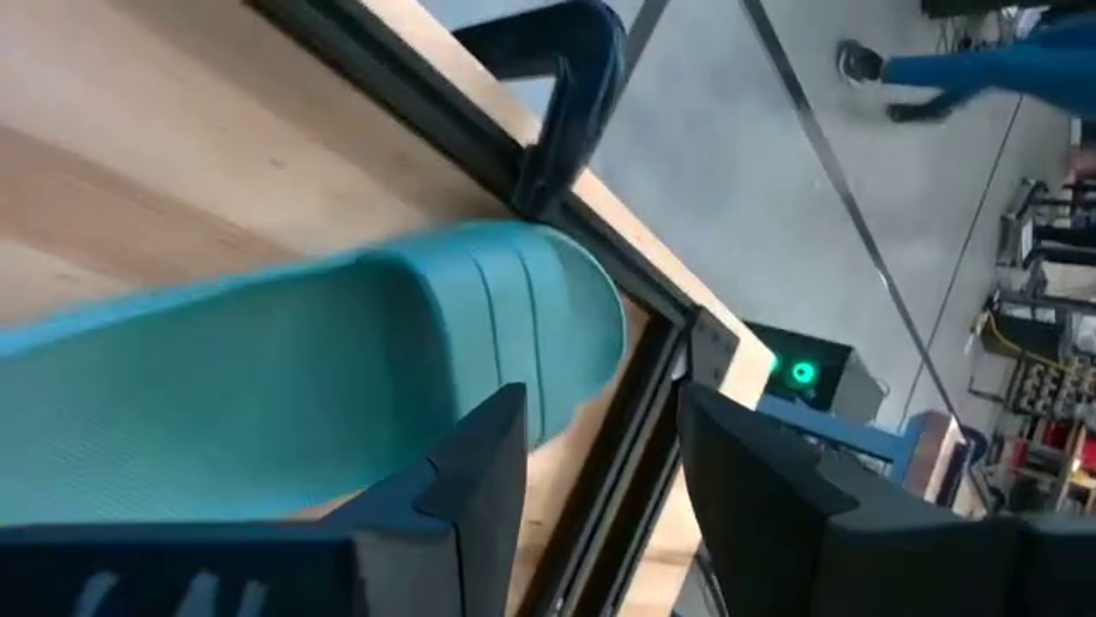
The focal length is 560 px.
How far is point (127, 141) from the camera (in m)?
0.17
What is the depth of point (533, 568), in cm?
32.7
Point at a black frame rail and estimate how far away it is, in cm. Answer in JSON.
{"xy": [625, 479], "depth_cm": 34.0}
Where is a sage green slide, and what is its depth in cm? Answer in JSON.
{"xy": [223, 400], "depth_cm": 19.4}
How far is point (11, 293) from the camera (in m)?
0.16
